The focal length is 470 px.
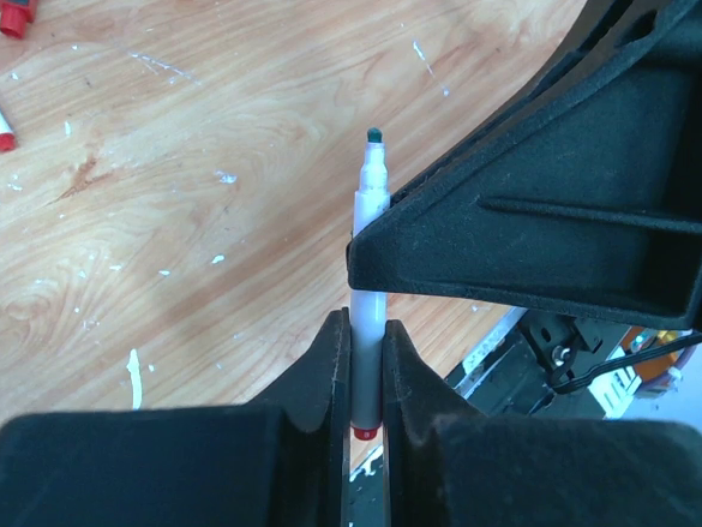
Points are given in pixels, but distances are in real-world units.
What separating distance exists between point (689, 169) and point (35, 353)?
0.804 ft

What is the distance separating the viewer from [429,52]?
31.4 centimetres

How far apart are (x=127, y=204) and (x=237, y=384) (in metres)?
0.103

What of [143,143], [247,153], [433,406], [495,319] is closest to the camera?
[433,406]

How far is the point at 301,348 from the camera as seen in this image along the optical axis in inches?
10.04

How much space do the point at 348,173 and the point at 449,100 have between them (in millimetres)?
97

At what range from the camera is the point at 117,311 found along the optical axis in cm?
22.1

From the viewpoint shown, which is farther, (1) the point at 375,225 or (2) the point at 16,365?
(2) the point at 16,365

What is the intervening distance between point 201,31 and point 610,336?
13.32 inches

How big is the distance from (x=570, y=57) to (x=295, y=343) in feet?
0.621

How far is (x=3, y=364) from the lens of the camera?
20.2 centimetres

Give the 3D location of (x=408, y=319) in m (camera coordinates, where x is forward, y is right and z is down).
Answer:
(0.283, 0.035, 0.034)

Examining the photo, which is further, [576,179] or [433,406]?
[576,179]

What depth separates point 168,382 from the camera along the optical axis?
227 millimetres

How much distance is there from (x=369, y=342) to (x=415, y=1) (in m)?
0.280

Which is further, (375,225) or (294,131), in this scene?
(294,131)

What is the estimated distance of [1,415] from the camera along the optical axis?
199 mm

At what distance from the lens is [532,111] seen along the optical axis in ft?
0.333

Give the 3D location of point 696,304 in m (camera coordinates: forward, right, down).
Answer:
(0.102, 0.078, 0.009)

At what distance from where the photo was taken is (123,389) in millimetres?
218

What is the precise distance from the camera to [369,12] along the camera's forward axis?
0.978 feet

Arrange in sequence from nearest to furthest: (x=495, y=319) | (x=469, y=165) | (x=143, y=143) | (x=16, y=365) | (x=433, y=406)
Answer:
(x=433, y=406)
(x=469, y=165)
(x=16, y=365)
(x=143, y=143)
(x=495, y=319)

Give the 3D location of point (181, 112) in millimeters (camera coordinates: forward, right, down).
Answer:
(244, -87, -78)
